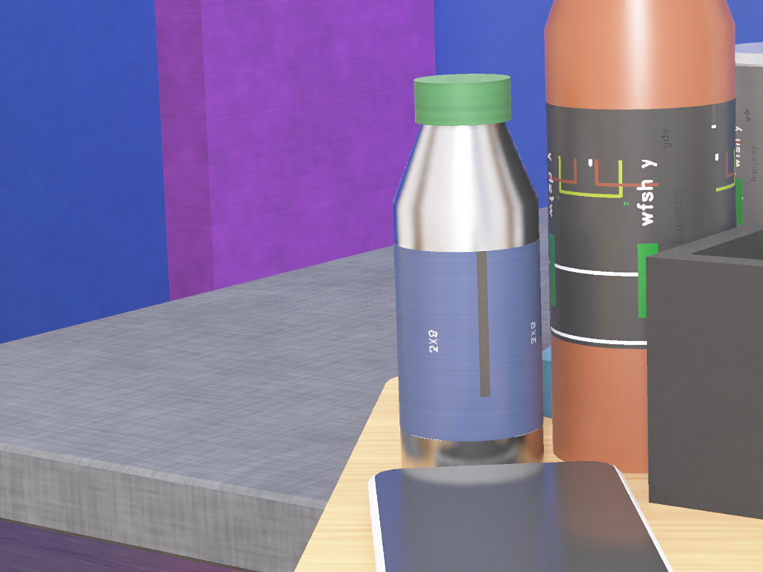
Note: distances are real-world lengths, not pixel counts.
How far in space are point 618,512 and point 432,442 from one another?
8.2cm

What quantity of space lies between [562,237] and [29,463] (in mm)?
202

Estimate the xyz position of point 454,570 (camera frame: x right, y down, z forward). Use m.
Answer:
(0.019, 0.075, 0.604)

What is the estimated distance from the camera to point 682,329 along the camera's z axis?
67.3 centimetres

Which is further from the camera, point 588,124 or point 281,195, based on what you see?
point 281,195

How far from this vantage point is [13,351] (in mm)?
947

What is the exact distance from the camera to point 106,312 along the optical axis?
3.791 m

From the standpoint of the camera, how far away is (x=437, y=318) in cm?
70.5

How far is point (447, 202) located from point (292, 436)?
0.429 ft

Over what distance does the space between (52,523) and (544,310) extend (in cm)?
28.7

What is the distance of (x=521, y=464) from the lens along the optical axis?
2.318 feet

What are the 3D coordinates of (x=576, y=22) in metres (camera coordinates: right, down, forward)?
(0.060, -0.081, 0.707)

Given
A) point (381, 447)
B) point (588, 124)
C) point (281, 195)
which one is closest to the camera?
point (588, 124)

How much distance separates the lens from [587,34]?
703 mm

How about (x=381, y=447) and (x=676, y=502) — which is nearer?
(x=676, y=502)

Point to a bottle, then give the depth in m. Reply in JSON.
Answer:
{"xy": [467, 282], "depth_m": 0.700}

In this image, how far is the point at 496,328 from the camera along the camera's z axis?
27.72 inches

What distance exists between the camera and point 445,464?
2.338 ft
